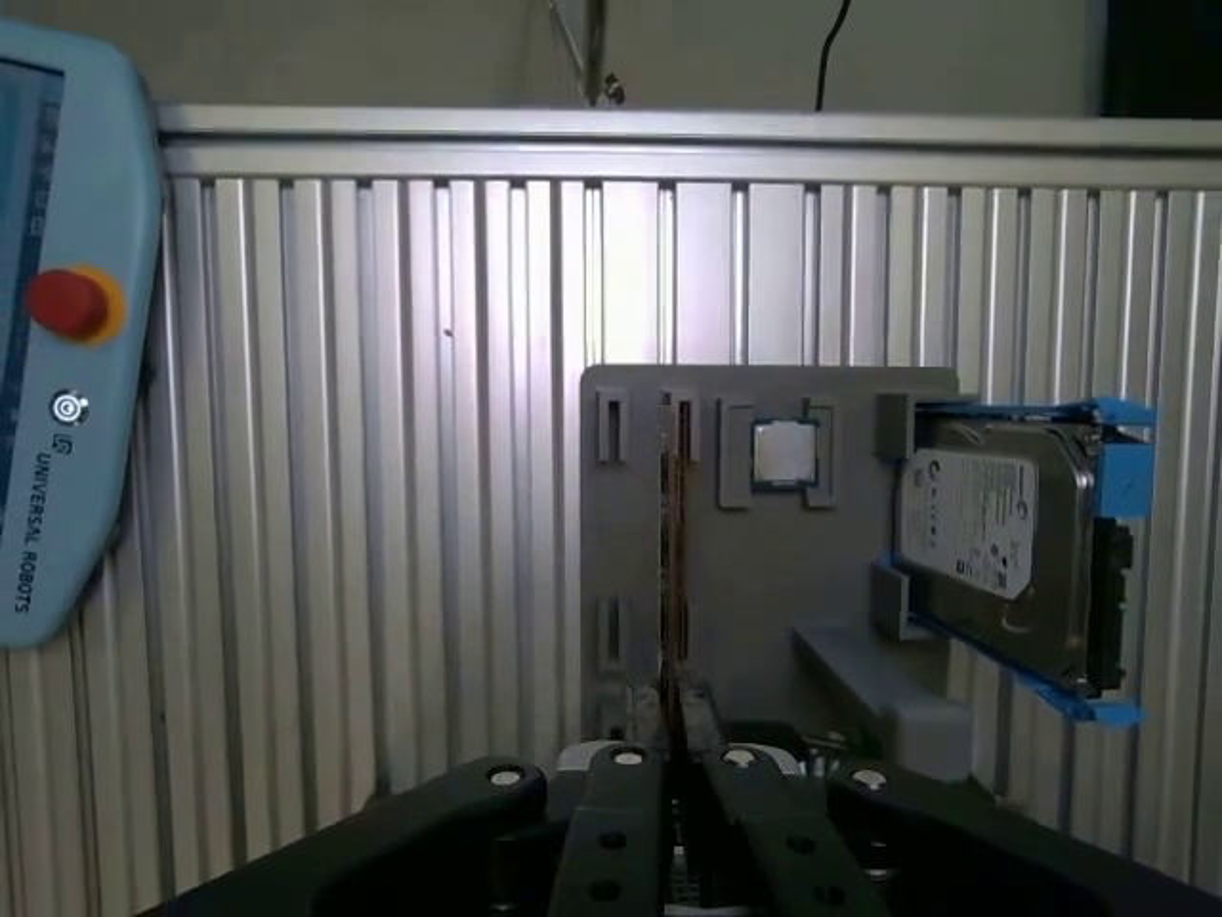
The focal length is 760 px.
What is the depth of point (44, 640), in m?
0.371
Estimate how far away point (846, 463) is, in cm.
40.6
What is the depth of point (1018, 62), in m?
1.175
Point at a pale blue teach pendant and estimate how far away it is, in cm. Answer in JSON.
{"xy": [48, 325], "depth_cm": 33.9}
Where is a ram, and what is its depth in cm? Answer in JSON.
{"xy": [673, 554], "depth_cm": 40.1}
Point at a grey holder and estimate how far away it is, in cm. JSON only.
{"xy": [640, 575], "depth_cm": 40.5}
